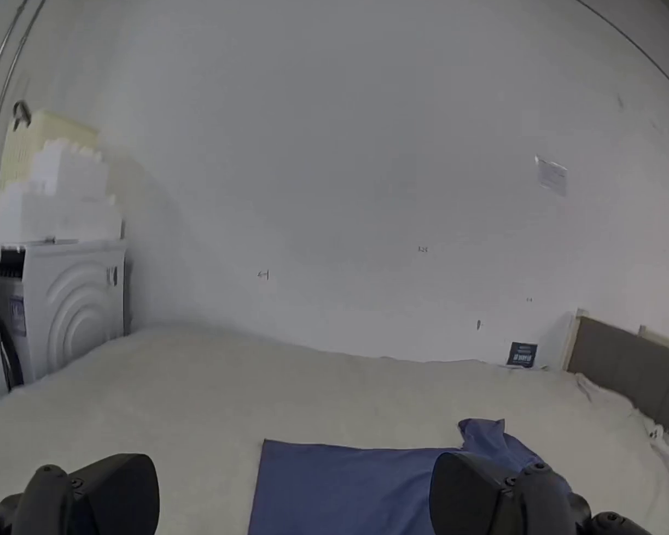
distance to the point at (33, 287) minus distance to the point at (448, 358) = -2.4 ft.
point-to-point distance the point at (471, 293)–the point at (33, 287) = 5.3 ft.
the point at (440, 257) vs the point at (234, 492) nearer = The point at (234, 492).
